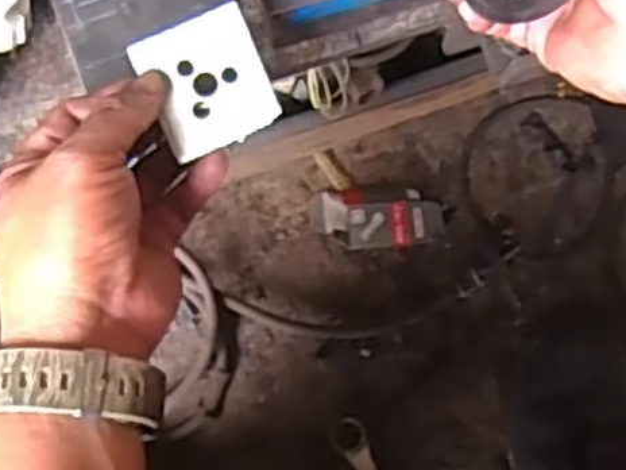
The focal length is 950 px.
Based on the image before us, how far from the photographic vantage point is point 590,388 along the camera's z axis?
0.720m

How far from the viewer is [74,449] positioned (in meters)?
0.356

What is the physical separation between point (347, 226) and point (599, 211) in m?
0.223

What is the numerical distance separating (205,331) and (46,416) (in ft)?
1.407

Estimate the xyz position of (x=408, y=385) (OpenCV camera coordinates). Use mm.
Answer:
(77, 120, 787)

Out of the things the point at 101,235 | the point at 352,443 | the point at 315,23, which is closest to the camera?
the point at 101,235

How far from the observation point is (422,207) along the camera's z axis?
0.805 meters

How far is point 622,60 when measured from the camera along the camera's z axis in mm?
387

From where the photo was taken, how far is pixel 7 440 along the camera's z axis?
0.349m

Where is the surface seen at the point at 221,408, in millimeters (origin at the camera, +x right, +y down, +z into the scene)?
(-72, 135, 776)

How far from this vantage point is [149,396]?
1.254ft

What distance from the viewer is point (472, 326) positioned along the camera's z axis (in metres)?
0.791

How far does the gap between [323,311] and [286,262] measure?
0.050 meters

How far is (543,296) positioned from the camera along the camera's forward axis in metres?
0.806

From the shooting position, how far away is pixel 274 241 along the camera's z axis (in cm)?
80.6

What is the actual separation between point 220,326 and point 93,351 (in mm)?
410

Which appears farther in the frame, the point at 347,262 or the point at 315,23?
the point at 347,262

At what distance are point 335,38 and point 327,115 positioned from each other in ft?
0.594

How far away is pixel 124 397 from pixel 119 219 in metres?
0.070

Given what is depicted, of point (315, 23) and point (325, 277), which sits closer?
point (315, 23)

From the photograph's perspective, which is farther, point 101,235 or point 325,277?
point 325,277

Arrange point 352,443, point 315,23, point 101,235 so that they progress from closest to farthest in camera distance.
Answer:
point 101,235 → point 315,23 → point 352,443

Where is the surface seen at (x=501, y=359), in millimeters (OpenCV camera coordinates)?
(153, 100, 789)
